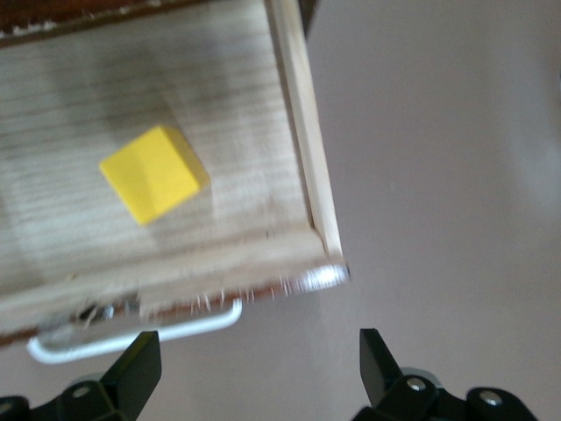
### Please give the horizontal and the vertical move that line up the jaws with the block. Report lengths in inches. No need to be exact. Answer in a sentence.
Jog 3 inches left and 3 inches up.

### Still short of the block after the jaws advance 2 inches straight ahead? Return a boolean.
true

